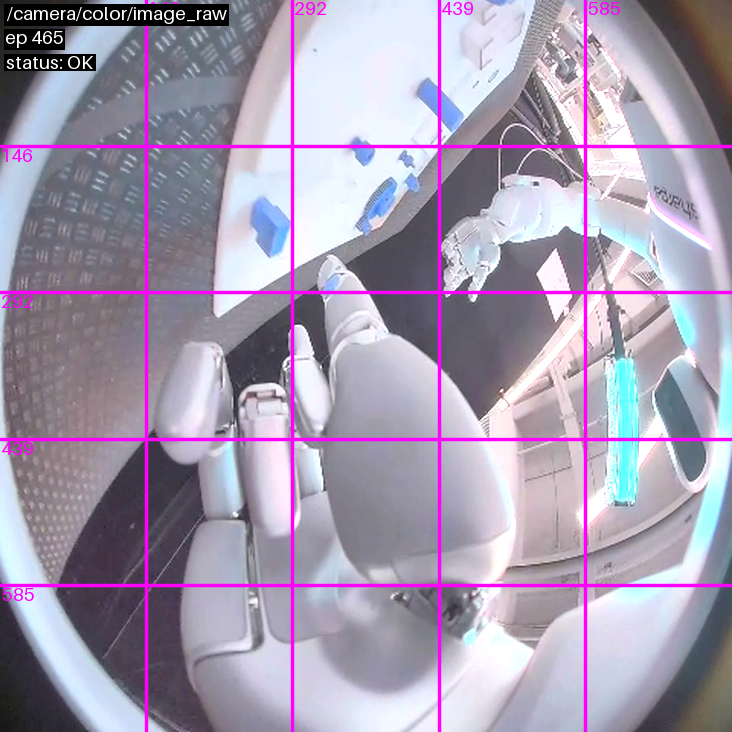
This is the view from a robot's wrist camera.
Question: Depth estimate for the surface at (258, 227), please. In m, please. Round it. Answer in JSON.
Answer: {"answer_m": 0.10}

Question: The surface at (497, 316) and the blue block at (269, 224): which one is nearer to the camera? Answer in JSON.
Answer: {"answer": "blue block at (269, 224)"}

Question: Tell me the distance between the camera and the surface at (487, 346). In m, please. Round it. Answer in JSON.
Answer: {"answer_m": 1.10}

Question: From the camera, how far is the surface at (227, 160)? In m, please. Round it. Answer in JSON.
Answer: {"answer_m": 0.06}

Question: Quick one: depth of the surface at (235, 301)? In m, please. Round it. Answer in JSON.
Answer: {"answer_m": 0.17}

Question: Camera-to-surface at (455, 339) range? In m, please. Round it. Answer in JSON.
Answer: {"answer_m": 1.11}

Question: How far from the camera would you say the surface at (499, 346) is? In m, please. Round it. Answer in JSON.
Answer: {"answer_m": 1.08}

